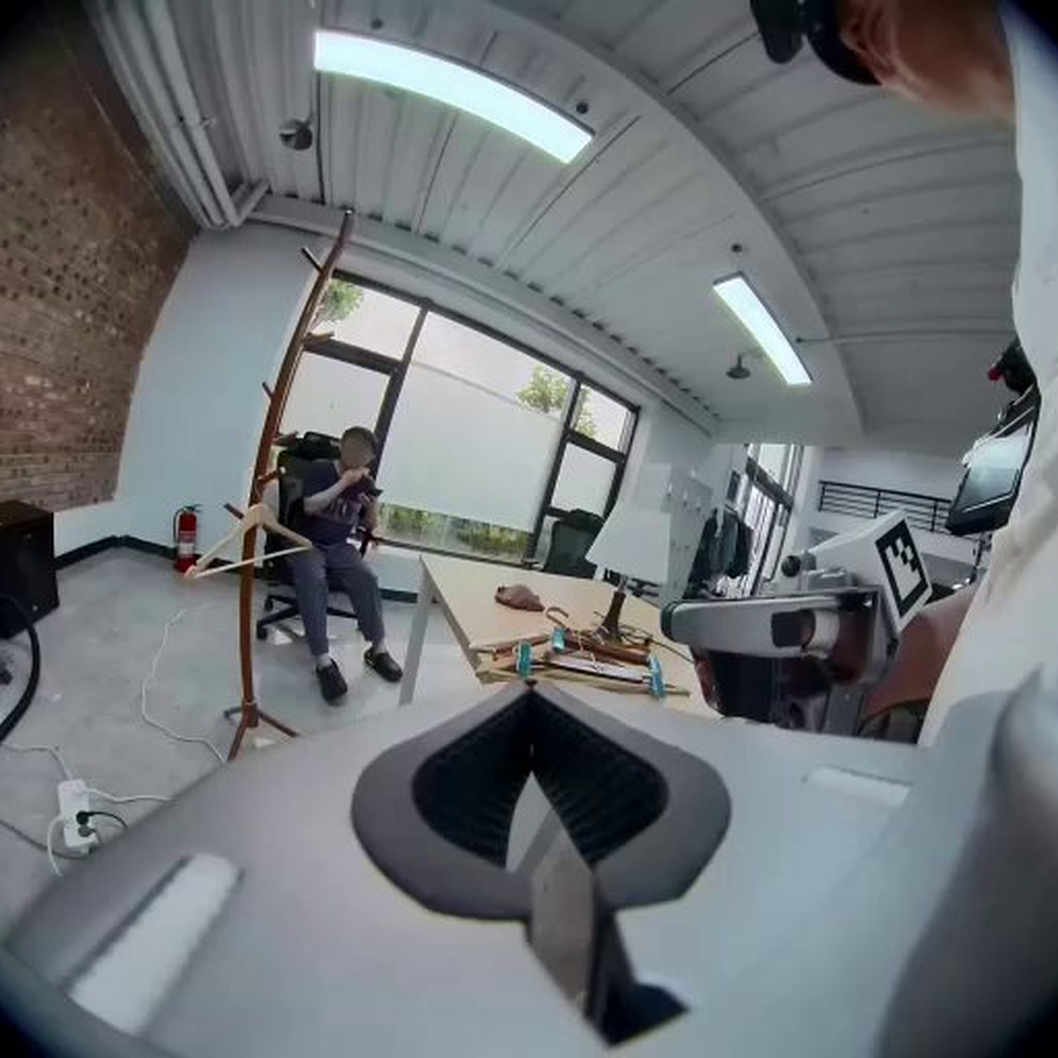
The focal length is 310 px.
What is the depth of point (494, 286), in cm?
218.5
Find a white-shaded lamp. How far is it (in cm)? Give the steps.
Position in the image: (631, 546)
Endpoints: (592, 547), (649, 581)
Size in pixels = sqrt((649 - 592)^2 + (581 - 547)^2) = 66 px
Actual size ≈ 16.0 cm
Depth = focal length * actual size / size in pixels = 310 * 16.0 / 66 = 75.2 cm
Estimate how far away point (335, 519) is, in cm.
157.0
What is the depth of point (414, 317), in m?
2.356
